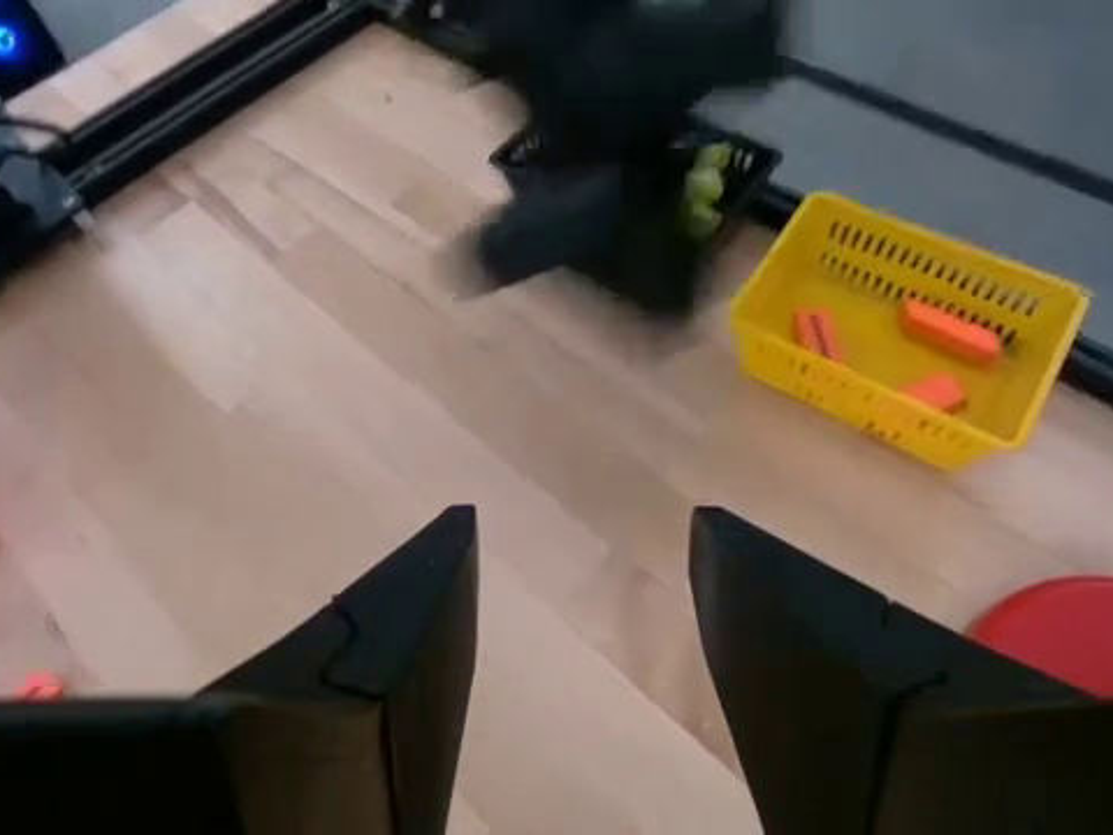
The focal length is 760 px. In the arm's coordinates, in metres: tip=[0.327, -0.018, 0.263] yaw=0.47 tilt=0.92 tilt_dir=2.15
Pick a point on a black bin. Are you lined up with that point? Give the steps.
Black bin: at (713, 172)
Spot straight below the gripper: (630, 770)
Offset right in the picture ≈ 0.072 m
Offset up in the picture ≈ 0.311 m
Picture right, in the arm's axes = (cos(yaw), sin(yaw)) = (cos(0.47), sin(0.47)) = (0.892, 0.453)
Picture up, in the arm's axes = (-sin(yaw), cos(yaw)) = (-0.453, 0.892)
Move = offset right · picture right + offset up · picture up = 0.072 · (0.892, 0.453) + 0.311 · (-0.453, 0.892) = (-0.077, 0.310) m
Target = tip + move = (0.327, -0.018) + (-0.077, 0.310) = (0.250, 0.292) m
Length of the move = √((-0.077)² + 0.310²) = 0.319 m
Lined up (within 0.02 m)? 0.319 ≥ 0.02, so no
